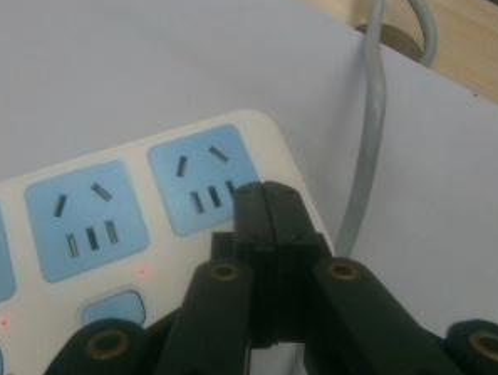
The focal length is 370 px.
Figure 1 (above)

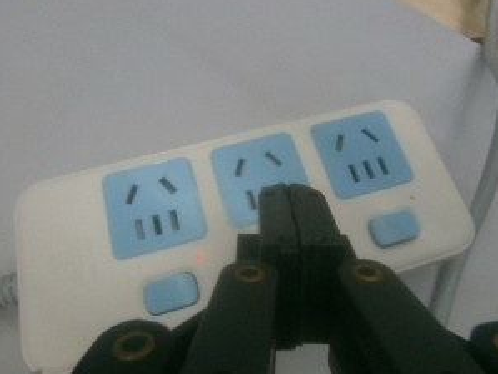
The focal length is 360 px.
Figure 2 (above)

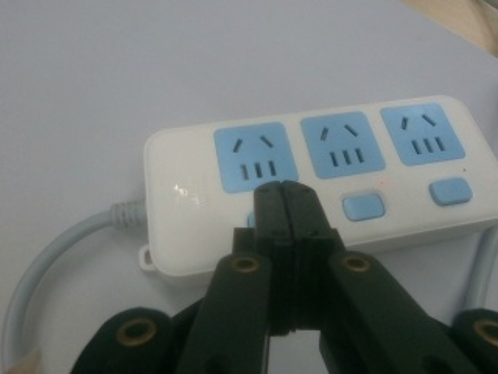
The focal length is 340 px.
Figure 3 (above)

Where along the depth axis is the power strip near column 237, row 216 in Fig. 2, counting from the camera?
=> From where the picture was taken, the power strip near column 237, row 216 in Fig. 2 is about 13.4 centimeters away.
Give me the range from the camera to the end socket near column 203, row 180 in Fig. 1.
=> The end socket near column 203, row 180 in Fig. 1 is at a depth of 12.6 centimeters.
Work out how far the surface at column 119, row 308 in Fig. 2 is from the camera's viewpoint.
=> Judging by eye, the surface at column 119, row 308 in Fig. 2 is 12.2 centimeters from the camera.
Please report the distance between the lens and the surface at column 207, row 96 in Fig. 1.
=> Seen from the camera, the surface at column 207, row 96 in Fig. 1 lies at a depth of 17.2 centimeters.
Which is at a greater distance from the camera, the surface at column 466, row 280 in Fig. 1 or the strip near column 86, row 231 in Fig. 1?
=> Between the surface at column 466, row 280 in Fig. 1 and the strip near column 86, row 231 in Fig. 1, the more distant from the lens is the surface at column 466, row 280 in Fig. 1.
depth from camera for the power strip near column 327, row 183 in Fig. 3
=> The distance from the camera to the power strip near column 327, row 183 in Fig. 3 is 15.1 centimeters.
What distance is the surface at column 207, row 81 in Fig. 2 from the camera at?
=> Measured from the camera, the surface at column 207, row 81 in Fig. 2 is 19.3 centimeters away.
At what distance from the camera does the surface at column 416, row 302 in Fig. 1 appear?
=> From where the picture was taken, the surface at column 416, row 302 in Fig. 1 is about 15.3 centimeters away.
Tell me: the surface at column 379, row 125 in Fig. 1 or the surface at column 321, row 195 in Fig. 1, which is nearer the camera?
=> Checking the surface at column 379, row 125 in Fig. 1 against the surface at column 321, row 195 in Fig. 1, the one with less depth is the surface at column 379, row 125 in Fig. 1.
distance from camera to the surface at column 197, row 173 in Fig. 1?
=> The surface at column 197, row 173 in Fig. 1 lies at roughly 12.6 centimeters from the camera.
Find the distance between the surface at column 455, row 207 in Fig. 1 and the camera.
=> The estimated depth of the surface at column 455, row 207 in Fig. 1 from the camera is 17.0 centimeters.
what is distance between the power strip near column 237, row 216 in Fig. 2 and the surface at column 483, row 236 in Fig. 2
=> Taking depth into account, the power strip near column 237, row 216 in Fig. 2 and the surface at column 483, row 236 in Fig. 2 are 11.8 centimeters apart.
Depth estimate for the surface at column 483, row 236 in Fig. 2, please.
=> Judging by eye, the surface at column 483, row 236 in Fig. 2 is 16.5 centimeters from the camera.
